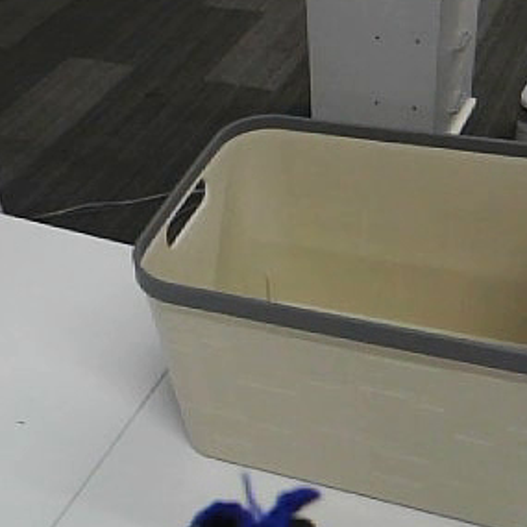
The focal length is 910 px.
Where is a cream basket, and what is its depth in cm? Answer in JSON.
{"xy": [363, 415], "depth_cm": 68.8}
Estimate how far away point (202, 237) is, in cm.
81.5
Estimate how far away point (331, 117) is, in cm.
231.7
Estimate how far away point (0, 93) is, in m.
2.811
